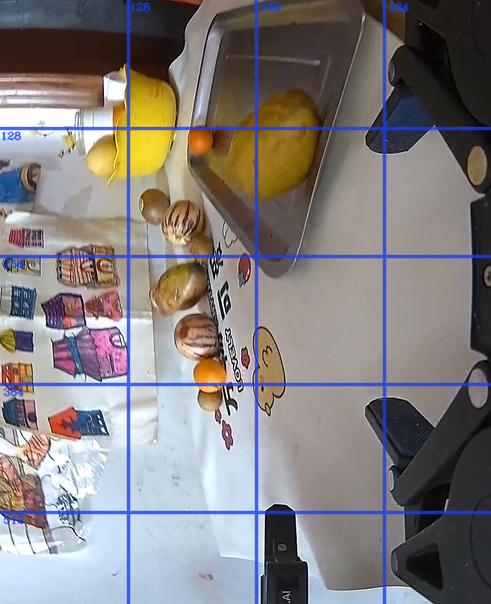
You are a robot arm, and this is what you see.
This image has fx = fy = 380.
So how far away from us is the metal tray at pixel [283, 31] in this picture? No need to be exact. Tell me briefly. It's roughly 10 inches from the lens.
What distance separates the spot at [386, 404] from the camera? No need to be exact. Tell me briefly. Depth: 4 inches.
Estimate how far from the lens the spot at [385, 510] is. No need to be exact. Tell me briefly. Close to 7 inches.
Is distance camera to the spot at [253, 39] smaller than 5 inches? nope
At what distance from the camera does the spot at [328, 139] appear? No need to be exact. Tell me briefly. It's about 8 inches away.
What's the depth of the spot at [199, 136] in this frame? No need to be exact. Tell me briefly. It's about 16 inches away.
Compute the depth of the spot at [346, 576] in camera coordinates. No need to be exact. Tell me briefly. The spot at [346, 576] sits about 8 inches away.
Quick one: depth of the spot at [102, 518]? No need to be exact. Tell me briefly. It's roughly 16 inches from the lens.
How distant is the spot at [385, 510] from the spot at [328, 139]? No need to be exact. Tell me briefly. Around 8 inches.
